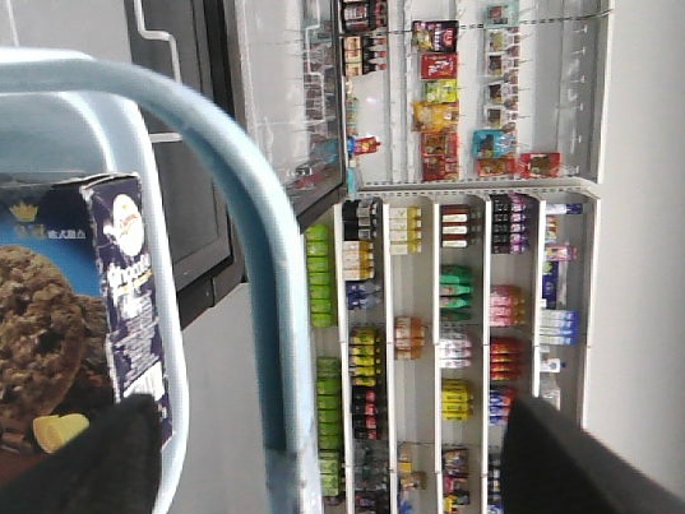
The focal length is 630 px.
### Give the along-axis distance from the fingertip plane to the cookies near (x=26, y=320).
The approach depth from the fingertips to the cookies near (x=26, y=320) is about 4.7 in.

### The gripper must shift which way to line up with the blue basket near (x=254, y=191), left or right?
To line up with the blue basket near (x=254, y=191), the gripper must shift left.

### how much up/down does the arm need to go, in the tool frame, to face the blue basket near (x=254, y=191) straight on
In the eye-in-hand camera, the up/down gap between the gripper's aim and the blue basket near (x=254, y=191) is 1.7 in up.

### So is the cookies near (x=26, y=320) left of the fingers, or right of them?
The side of the gripper that the cookies near (x=26, y=320) is on is the left.

